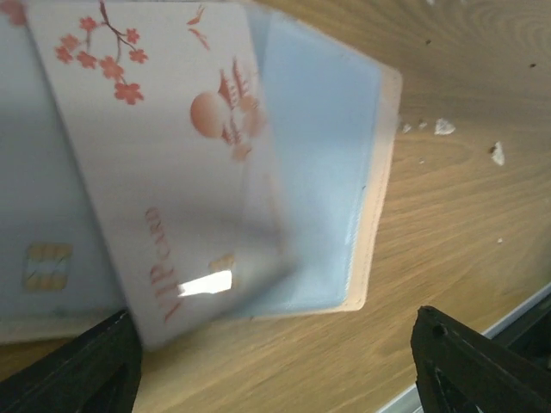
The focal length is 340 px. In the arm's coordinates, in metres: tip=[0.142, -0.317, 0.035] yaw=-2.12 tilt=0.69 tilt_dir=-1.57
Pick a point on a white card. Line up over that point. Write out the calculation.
White card: pixel (153, 82)
Going straight down, the gripper lands at: (242, 309)
Offset right in the picture: about -0.026 m
Offset up in the picture: about 0.069 m
Picture right, in the arm's axes = (cos(yaw), sin(yaw)) = (cos(-2.12), sin(-2.12)) = (-0.522, -0.853)
Picture up, in the arm's axes = (-sin(yaw), cos(yaw)) = (0.853, -0.522)
Move = offset right * picture right + offset up * picture up = -0.026 * (-0.522, -0.853) + 0.069 * (0.853, -0.522) = (0.072, -0.014) m
New position = tip + move = (0.142, -0.317) + (0.072, -0.014) = (0.214, -0.331) m
Length of the move = sqrt(0.072^2 + (-0.014)^2) = 0.073 m
Lined up already (within 0.02 m)? 0.073 >= 0.02, so no
